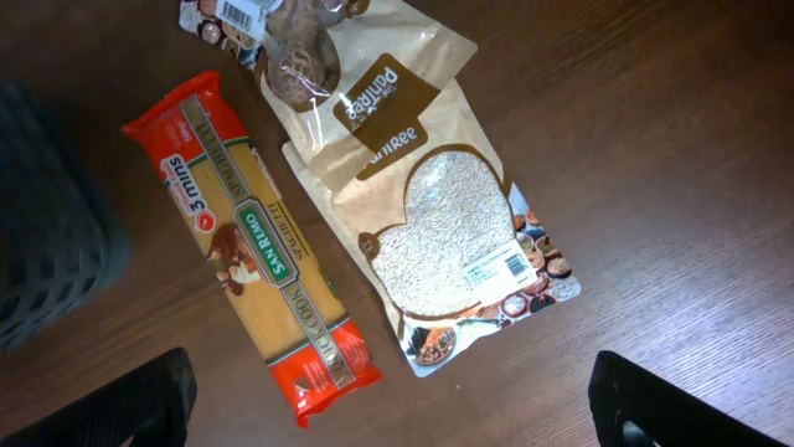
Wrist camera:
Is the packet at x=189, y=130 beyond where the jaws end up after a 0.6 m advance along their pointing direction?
nope
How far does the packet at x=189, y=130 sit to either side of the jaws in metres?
left by 0.176
